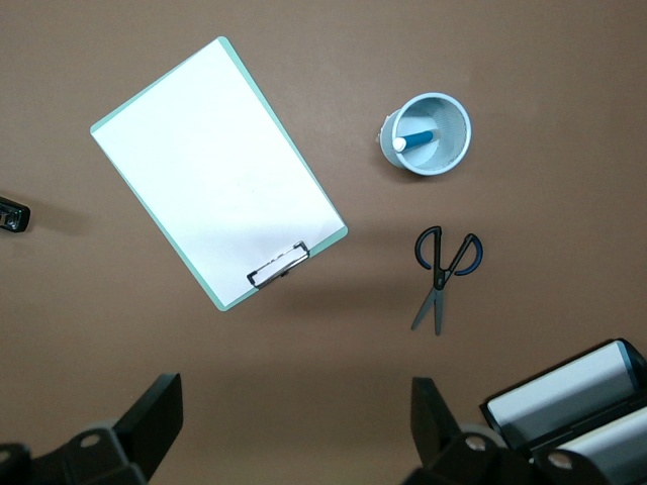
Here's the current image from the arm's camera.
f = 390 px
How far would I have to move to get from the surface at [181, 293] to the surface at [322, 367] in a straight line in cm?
Straight-line distance, the surface at [181, 293] to the surface at [322, 367]: 23.7 centimetres.
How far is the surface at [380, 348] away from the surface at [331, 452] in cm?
The surface at [331, 452] lies at a distance from the surface at [380, 348] of about 19.3 centimetres.
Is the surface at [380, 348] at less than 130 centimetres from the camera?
Yep
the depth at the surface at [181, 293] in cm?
Seen from the camera, the surface at [181, 293] lies at a depth of 56.7 centimetres.
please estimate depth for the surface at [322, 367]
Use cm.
In this image, the depth of the surface at [322, 367] is roughly 59.2 centimetres.
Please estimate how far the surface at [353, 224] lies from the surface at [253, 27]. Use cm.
Going straight from the surface at [353, 224] to the surface at [253, 27] covers 29.0 centimetres.
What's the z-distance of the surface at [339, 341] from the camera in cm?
From the lens, the surface at [339, 341] is about 58.5 centimetres away.
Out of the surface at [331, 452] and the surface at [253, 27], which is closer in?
Of the surface at [331, 452] and the surface at [253, 27], nearest the camera position is the surface at [253, 27].
